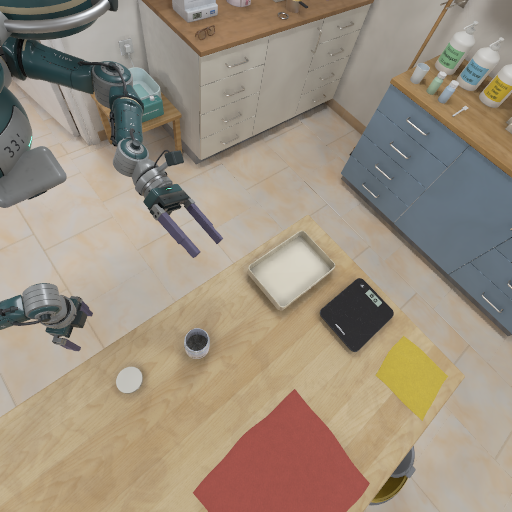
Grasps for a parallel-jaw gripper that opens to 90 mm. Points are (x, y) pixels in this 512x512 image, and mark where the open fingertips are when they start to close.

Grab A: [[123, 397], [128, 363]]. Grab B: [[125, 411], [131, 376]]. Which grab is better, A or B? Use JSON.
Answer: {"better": "A", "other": "finger_hits_object"}

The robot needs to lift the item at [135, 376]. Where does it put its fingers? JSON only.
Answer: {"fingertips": [[128, 363], [131, 396]]}

